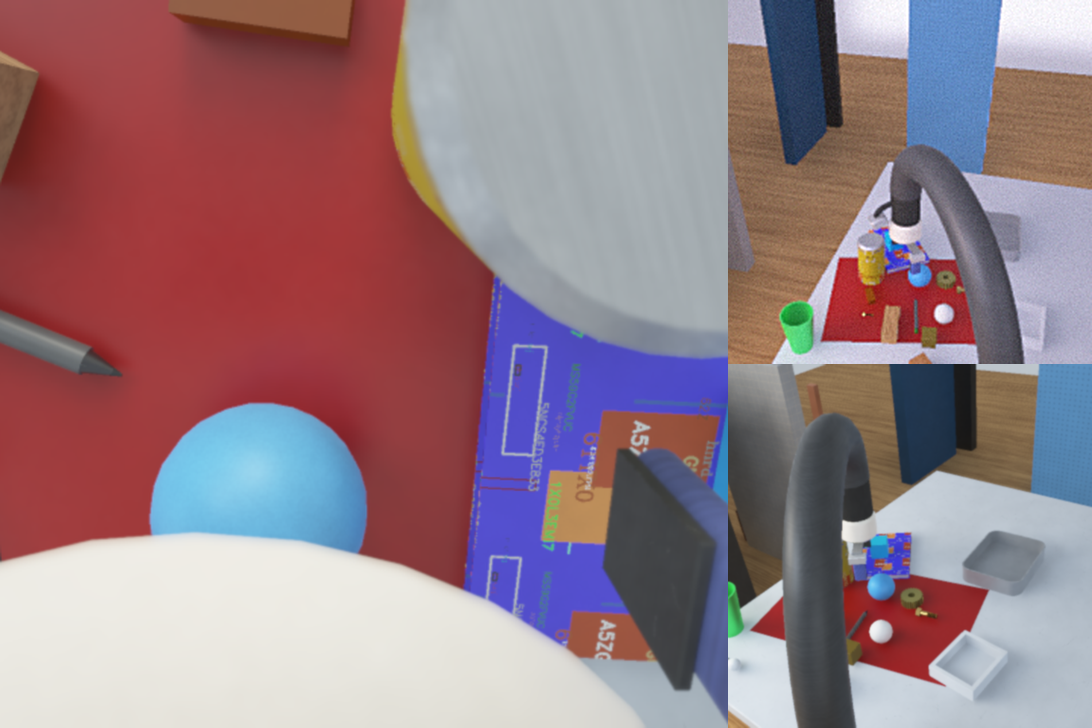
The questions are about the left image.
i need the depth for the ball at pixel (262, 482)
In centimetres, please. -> 16
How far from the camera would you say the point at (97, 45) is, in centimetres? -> 18
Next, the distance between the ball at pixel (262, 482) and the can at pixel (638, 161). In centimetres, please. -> 11
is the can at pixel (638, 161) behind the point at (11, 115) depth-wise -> No.
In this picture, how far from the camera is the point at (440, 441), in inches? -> 8
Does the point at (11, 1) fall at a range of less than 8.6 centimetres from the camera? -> No.
